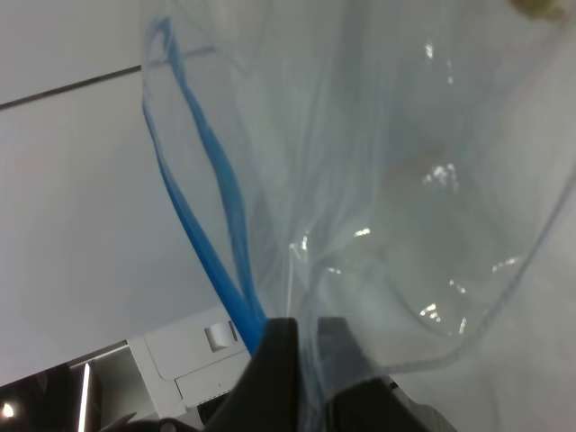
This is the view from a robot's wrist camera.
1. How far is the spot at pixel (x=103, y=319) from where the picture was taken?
71.4 cm
